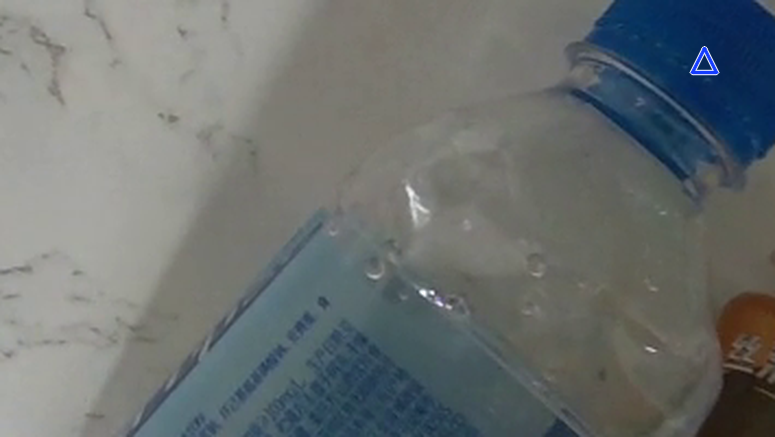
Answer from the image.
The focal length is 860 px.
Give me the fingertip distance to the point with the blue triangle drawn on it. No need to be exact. 0.07 m
